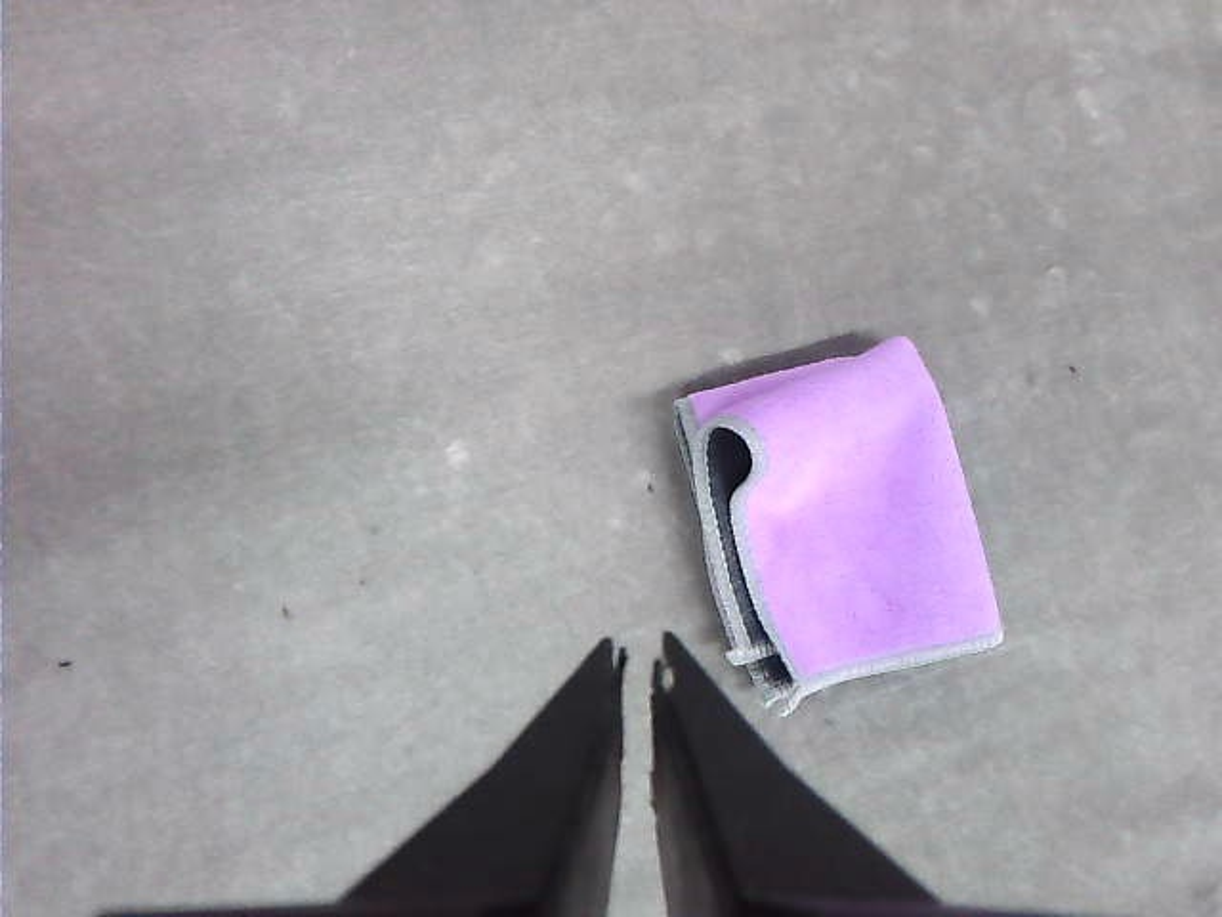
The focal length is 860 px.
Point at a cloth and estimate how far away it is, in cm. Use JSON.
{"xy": [833, 505], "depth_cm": 36.9}
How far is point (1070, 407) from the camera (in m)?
0.418
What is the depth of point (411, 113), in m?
0.370
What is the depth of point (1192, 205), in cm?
45.9
